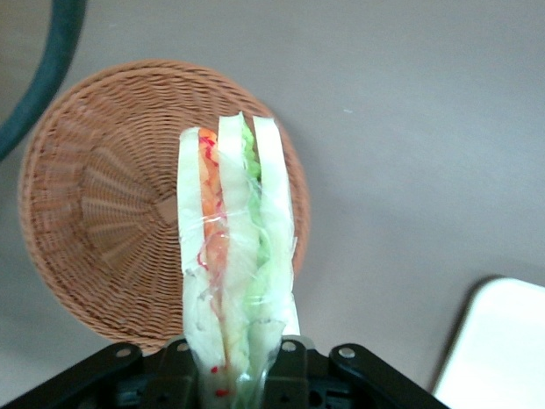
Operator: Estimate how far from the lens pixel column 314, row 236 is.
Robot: About 37.7 cm
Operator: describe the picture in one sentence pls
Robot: A wrist or gripper camera view shows black jaws at a clear-wrapped sandwich above a round woven basket on a grey surface, with part of a white rounded-corner object at the right and a dark teal curved item at the top left.
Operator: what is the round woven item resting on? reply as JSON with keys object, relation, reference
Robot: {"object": "wicker basket", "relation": "on", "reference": "grey surface"}
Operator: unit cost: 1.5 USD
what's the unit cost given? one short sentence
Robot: The unit cost is 1.5 USD.
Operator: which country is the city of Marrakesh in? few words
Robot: Morocco
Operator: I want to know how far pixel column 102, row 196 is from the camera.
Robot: About 37.9 cm
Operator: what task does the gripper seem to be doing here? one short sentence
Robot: It seems to be moving a wrapped sandwich into or out of a wicker basket.
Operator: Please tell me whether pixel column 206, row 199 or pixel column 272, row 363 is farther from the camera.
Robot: Pixel column 206, row 199
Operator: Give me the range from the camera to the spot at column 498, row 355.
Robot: About 37.5 cm
